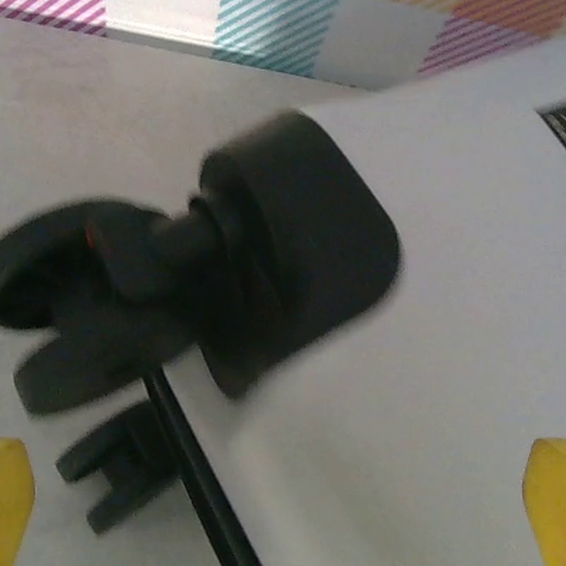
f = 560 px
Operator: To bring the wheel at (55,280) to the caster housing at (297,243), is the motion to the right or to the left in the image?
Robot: right
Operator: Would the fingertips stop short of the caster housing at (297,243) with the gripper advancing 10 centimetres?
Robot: no
